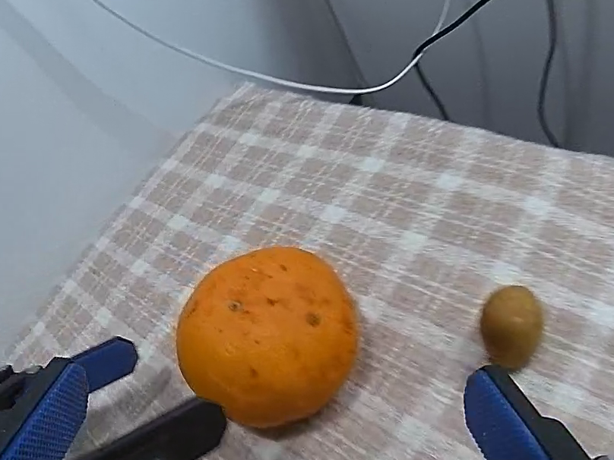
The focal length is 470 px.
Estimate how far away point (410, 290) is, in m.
0.200
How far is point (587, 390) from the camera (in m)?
0.140
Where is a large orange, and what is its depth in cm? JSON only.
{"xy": [267, 332], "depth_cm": 16.1}
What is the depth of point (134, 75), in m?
0.325
